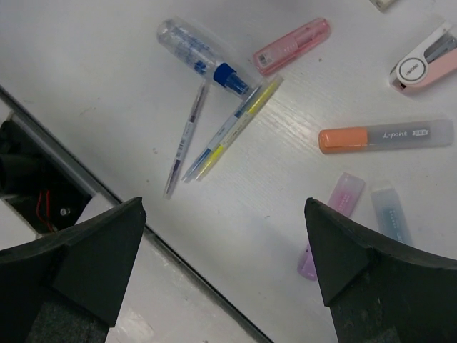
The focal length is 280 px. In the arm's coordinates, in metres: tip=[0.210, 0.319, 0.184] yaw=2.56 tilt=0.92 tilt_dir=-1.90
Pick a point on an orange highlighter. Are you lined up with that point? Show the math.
Orange highlighter: pixel (429, 133)
Where the gripper would land if it went straight down: (280, 188)
Offset right in the image ~ 0.140 m
Offset up in the image ~ 0.053 m
Image right, in the arm's axes = (cos(yaw), sin(yaw)) = (cos(2.56), sin(2.56)) = (-0.836, 0.549)
Image up, in the arm's axes = (-sin(yaw), cos(yaw)) = (-0.549, -0.836)
Move = offset right * image right + offset up * image up = 0.140 * (-0.836, 0.549) + 0.053 * (-0.549, -0.836) = (-0.146, 0.033) m
Target = tip + move = (0.210, 0.319) + (-0.146, 0.033) = (0.064, 0.352) m
Length of the move = sqrt((-0.146)**2 + 0.033**2) = 0.150 m
Lined up (within 0.02 m)? 0.150 >= 0.02, so no
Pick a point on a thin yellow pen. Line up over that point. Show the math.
Thin yellow pen: pixel (264, 96)
Where the gripper would land if it went straight down: (280, 188)
Offset right in the image ~ -0.017 m
Offset up in the image ~ 0.102 m
Image right, in the arm's axes = (cos(yaw), sin(yaw)) = (cos(2.56), sin(2.56)) = (-0.836, 0.549)
Image up, in the arm's axes = (-sin(yaw), cos(yaw)) = (-0.549, -0.836)
Move = offset right * image right + offset up * image up = -0.017 * (-0.836, 0.549) + 0.102 * (-0.549, -0.836) = (-0.042, -0.095) m
Target = tip + move = (0.210, 0.319) + (-0.042, -0.095) = (0.168, 0.224) m
Length of the move = sqrt((-0.042)**2 + (-0.095)**2) = 0.104 m
Already lined up (within 0.02 m)? 0.104 >= 0.02, so no
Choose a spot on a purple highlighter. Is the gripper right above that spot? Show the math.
Purple highlighter: pixel (346, 193)
Where the gripper would land if it went straight down: (280, 188)
Offset right in the image ~ 0.068 m
Offset up in the image ~ -0.003 m
Image right, in the arm's axes = (cos(yaw), sin(yaw)) = (cos(2.56), sin(2.56)) = (-0.836, 0.549)
Image up, in the arm's axes = (-sin(yaw), cos(yaw)) = (-0.549, -0.836)
Move = offset right * image right + offset up * image up = 0.068 * (-0.836, 0.549) + (-0.003) * (-0.549, -0.836) = (-0.055, 0.040) m
Target = tip + move = (0.210, 0.319) + (-0.055, 0.040) = (0.155, 0.359) m
Length of the move = sqrt((-0.055)**2 + 0.040**2) = 0.068 m
Lined up (within 0.02 m)? 0.068 >= 0.02, so no
